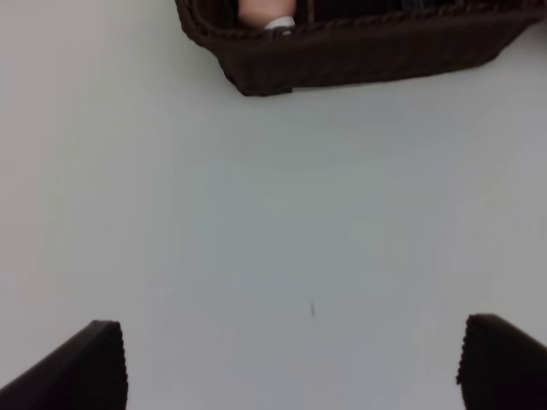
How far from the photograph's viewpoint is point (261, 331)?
13.76 inches

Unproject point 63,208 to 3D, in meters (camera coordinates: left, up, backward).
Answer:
(0.156, 0.000, -0.381)

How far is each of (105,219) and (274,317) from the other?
14.2cm

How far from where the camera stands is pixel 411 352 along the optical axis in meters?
0.345

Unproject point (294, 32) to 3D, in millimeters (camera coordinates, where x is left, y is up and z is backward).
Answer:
(-10, 110, -325)

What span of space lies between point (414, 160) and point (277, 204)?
11.1 cm

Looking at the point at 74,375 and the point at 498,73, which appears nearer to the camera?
the point at 74,375

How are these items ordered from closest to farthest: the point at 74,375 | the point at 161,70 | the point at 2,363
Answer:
the point at 74,375
the point at 2,363
the point at 161,70

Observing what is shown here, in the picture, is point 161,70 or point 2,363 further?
point 161,70

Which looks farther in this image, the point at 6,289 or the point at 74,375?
the point at 6,289

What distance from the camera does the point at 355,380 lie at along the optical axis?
1.109 ft

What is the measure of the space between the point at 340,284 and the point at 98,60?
26.7cm

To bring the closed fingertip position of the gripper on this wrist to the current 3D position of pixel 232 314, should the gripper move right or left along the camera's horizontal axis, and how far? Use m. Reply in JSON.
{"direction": "left", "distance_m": 0.034}

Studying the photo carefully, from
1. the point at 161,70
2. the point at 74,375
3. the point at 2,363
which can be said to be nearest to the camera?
the point at 74,375

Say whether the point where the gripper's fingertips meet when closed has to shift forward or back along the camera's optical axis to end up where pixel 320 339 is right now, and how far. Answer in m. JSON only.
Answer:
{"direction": "forward", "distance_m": 0.224}

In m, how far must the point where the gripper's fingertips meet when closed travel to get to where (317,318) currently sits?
0.235

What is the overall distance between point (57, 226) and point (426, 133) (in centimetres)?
28.5

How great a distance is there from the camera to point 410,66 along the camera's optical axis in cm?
39.5

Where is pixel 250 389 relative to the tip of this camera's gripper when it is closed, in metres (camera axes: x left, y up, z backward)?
(0.021, -0.087, -0.212)

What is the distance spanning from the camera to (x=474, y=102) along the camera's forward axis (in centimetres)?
41.7

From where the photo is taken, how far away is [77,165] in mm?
394

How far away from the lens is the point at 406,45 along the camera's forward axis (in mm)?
360

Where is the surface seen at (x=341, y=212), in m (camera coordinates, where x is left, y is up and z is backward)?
(-0.047, -0.003, -0.382)

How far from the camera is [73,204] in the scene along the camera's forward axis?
382 millimetres

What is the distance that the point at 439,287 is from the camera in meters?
0.361

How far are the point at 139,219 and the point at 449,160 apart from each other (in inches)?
9.31

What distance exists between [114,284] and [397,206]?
210 mm
